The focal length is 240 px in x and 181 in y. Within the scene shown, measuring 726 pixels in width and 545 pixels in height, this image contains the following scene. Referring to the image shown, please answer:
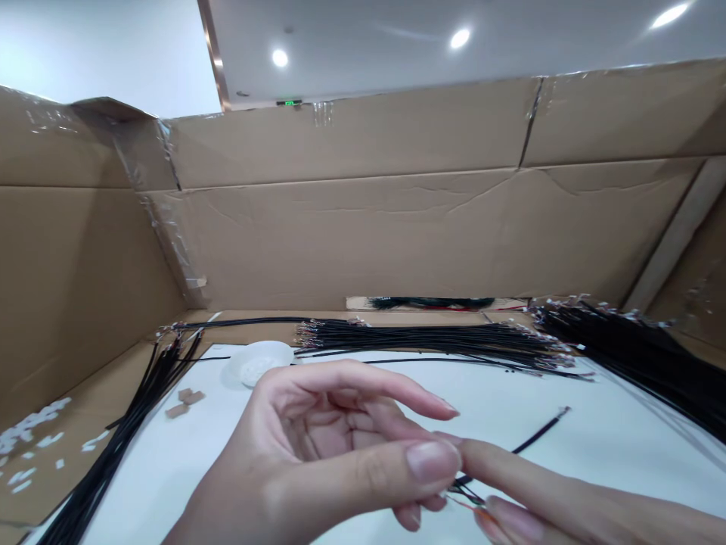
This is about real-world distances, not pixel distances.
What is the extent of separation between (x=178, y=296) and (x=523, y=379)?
0.856 m

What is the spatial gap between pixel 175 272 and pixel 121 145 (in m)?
0.422

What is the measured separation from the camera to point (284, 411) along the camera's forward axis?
10.4 cm

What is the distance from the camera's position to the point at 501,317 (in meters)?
0.682

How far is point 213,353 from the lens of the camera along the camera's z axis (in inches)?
19.44

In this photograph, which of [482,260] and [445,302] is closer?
[482,260]

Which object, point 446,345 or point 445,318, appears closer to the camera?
point 446,345

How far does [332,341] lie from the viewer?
53.6 centimetres

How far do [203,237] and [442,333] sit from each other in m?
0.645

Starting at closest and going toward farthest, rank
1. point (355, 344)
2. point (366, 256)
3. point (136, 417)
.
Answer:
point (136, 417), point (355, 344), point (366, 256)

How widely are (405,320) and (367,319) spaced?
97 mm

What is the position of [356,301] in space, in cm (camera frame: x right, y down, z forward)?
(-2.3, 11.6, 74.3)

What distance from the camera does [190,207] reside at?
0.519m

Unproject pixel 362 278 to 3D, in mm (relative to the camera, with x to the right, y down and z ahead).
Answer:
(-4, 22, 652)

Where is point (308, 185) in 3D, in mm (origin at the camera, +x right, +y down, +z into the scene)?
(-121, -253, 516)

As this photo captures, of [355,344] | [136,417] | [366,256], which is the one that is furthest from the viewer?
[366,256]

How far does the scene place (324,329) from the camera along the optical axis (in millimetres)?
559

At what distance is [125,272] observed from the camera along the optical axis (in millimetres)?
476

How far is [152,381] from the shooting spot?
397 mm

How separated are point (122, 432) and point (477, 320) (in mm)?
727

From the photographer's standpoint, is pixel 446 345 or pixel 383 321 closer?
pixel 446 345

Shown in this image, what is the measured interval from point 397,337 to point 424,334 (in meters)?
0.060

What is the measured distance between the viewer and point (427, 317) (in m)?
0.674
